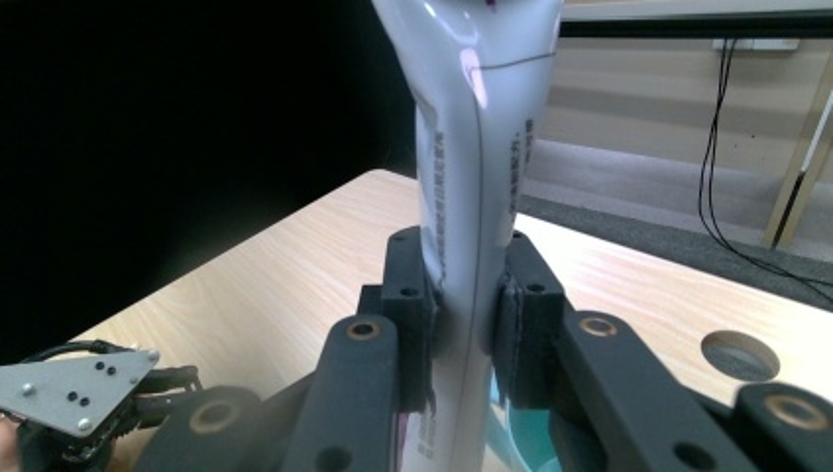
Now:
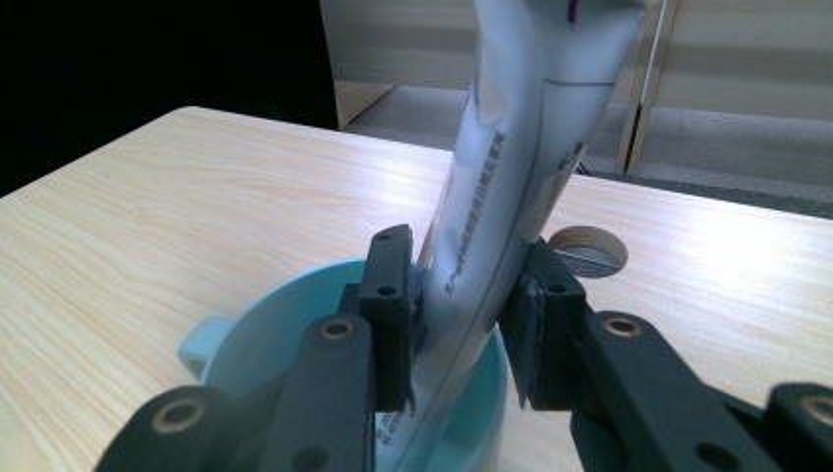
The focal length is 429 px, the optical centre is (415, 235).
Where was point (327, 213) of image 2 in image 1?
hidden
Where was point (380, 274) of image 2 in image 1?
on the gripper
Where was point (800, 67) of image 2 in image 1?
out of view
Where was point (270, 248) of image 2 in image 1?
hidden
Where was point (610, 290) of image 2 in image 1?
hidden
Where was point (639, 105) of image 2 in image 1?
[798, 178]
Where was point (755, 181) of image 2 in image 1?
out of view
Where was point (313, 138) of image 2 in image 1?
hidden
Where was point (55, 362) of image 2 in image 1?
hidden
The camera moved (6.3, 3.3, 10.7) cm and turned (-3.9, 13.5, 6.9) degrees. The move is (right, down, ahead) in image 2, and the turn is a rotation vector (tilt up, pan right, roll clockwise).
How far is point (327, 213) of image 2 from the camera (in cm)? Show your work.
Same point in image 1: hidden, so can't triangulate
Depth by eye ≈ 34.9 cm
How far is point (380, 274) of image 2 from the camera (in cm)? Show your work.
Same point in image 1: it moves with the camera, so can't triangulate
Depth by eye ≈ 8.3 cm
